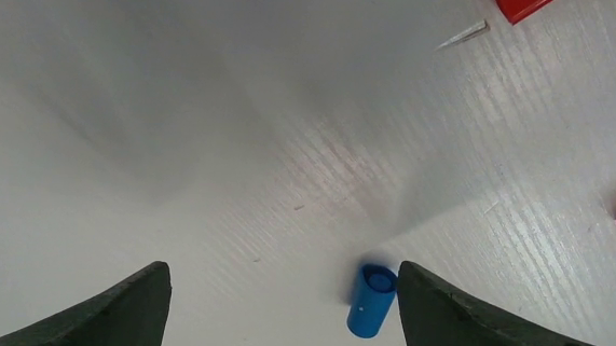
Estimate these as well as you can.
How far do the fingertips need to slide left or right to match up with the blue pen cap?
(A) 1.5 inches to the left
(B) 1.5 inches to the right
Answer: (B) 1.5 inches to the right
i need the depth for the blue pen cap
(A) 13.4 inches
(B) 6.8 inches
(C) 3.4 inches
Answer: (B) 6.8 inches
